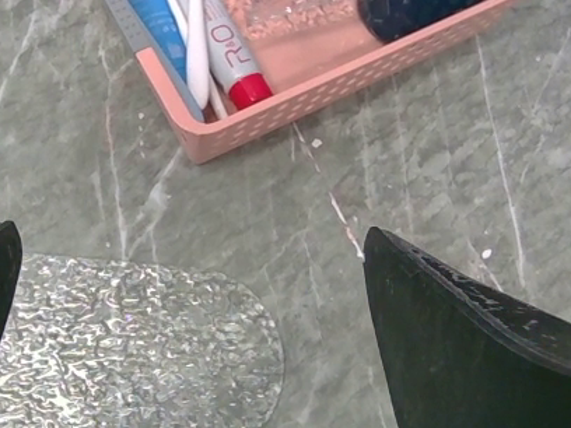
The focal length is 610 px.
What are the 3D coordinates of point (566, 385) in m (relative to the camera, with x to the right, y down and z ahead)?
(0.030, 0.018, 0.070)

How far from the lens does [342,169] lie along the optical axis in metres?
0.442

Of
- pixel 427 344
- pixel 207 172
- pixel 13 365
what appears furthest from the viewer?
pixel 207 172

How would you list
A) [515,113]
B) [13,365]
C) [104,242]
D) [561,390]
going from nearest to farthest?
[561,390] → [13,365] → [104,242] → [515,113]

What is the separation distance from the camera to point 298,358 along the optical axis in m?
0.402

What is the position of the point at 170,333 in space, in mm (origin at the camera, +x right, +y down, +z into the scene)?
(-75, 77, 388)

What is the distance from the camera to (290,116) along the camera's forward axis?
415 mm

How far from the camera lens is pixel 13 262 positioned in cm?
14.3

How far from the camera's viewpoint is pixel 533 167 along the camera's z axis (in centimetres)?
47.5

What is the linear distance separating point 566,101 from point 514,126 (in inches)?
2.08

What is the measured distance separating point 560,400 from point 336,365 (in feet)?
1.130

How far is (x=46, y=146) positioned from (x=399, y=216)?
0.253 meters

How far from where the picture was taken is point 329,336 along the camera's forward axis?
1.344 feet

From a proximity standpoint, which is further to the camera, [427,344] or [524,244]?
[524,244]

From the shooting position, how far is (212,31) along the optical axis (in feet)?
1.364

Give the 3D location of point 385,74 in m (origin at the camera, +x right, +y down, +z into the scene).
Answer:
(0.074, -0.105, 0.458)

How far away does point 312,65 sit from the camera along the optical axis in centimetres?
45.6

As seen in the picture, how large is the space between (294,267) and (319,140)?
0.315ft

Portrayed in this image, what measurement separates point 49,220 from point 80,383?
4.21 inches

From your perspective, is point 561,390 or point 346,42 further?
point 346,42

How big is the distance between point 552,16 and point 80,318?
442mm

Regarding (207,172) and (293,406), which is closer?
(293,406)

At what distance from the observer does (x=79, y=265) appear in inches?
15.21
